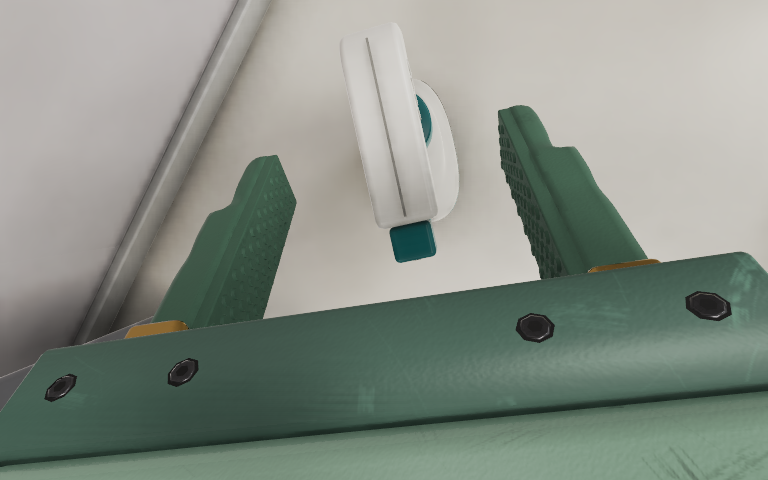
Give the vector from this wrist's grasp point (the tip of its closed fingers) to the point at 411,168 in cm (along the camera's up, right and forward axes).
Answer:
(-0.1, 0.8, 1.5)

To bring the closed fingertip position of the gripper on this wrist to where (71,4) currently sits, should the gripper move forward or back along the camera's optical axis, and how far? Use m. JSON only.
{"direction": "forward", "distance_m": 0.121}

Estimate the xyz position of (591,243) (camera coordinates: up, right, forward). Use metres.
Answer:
(-0.001, 0.039, 0.085)

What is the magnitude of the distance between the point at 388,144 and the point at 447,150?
0.478 feet

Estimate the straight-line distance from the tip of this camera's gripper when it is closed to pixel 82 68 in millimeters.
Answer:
267

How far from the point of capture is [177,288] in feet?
0.341

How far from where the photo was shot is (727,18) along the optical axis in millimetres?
384

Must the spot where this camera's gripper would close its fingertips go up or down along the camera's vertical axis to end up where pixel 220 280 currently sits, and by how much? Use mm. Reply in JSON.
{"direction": "down", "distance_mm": 36}

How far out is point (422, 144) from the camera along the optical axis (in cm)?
16.6

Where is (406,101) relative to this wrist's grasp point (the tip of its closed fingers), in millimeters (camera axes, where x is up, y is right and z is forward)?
(23, 6, 14)

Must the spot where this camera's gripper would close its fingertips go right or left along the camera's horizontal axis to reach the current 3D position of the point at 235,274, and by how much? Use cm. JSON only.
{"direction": "left", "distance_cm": 3.7}

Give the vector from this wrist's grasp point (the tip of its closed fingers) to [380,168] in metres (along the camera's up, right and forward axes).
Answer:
(0.000, -0.003, 0.017)

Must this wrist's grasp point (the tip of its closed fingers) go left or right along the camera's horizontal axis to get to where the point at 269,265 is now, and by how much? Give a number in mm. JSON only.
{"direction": "left", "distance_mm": 34}

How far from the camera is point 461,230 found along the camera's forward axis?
1.413 feet

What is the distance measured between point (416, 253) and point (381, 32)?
83 mm

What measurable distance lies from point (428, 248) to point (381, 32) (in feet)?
0.268

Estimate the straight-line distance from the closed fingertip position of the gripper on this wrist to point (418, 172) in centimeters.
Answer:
1.8

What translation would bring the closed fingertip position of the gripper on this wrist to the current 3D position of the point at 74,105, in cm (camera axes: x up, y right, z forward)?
(6.5, -21.4, 16.1)

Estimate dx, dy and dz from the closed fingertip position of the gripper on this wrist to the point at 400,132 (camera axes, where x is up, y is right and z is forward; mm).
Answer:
(12, 4, 15)

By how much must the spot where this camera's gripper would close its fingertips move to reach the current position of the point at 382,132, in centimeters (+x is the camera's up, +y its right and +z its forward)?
(1.3, -0.2, 1.6)
